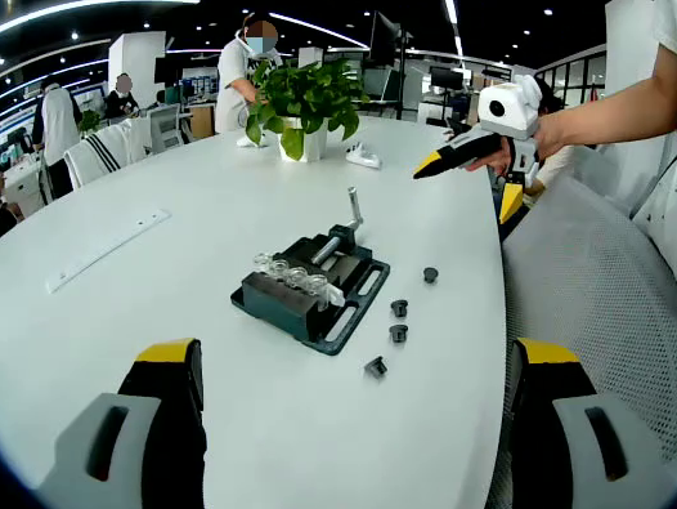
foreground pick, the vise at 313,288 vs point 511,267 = vise at 313,288
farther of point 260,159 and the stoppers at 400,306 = point 260,159
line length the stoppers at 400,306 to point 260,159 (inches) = 26
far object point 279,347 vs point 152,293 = point 152,293
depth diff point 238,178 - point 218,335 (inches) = 14
